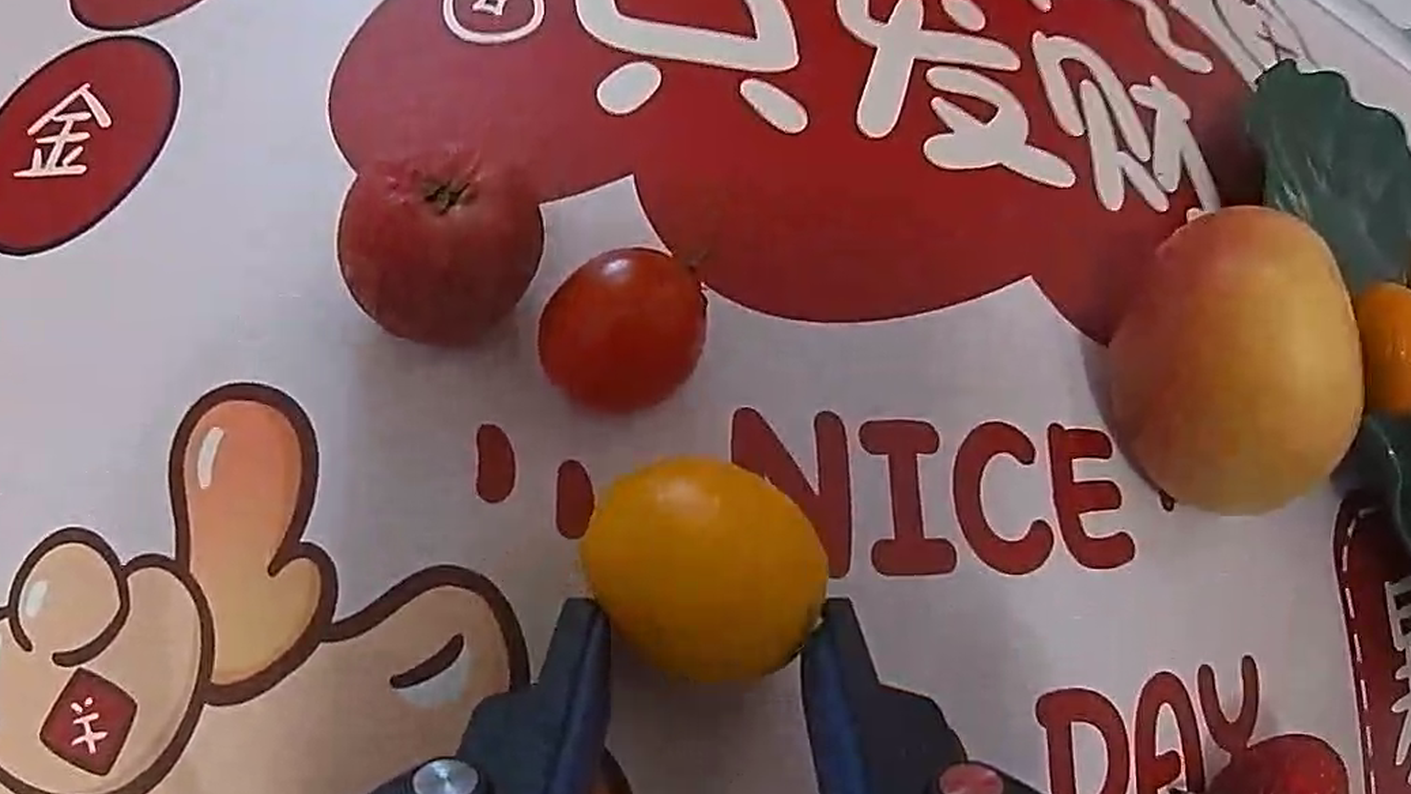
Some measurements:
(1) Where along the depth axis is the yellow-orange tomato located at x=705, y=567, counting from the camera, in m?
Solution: 0.108
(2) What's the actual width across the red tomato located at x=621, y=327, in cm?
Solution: 2.8
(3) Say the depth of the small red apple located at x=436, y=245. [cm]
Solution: 12.3
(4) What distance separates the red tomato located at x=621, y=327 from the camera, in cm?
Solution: 13.0
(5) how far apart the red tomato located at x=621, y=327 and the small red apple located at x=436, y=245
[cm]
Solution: 3.2
